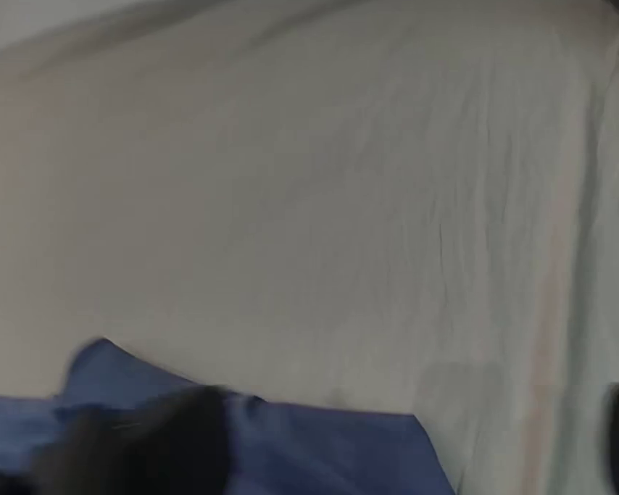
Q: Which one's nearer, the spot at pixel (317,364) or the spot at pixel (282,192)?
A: spot at pixel (317,364)
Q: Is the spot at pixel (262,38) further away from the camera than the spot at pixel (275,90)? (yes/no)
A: yes
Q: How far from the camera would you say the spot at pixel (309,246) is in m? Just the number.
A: 0.288
